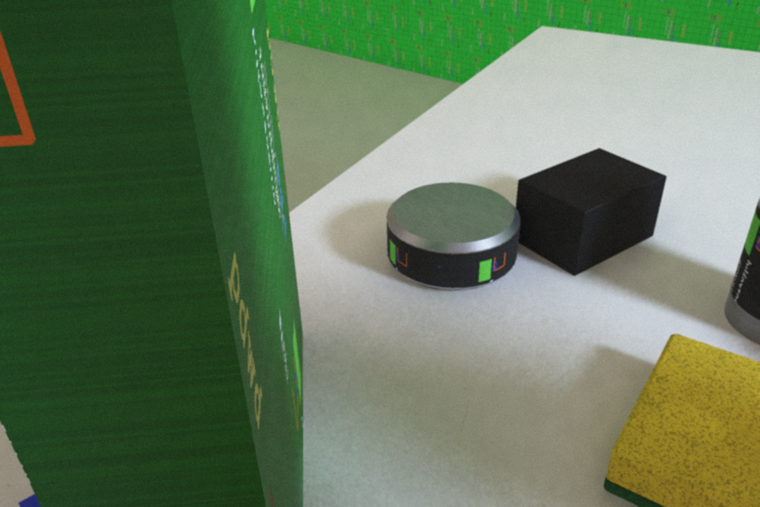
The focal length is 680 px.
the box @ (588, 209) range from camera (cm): 40.6
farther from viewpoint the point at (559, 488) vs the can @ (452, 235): can @ (452, 235)
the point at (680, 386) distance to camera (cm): 31.2
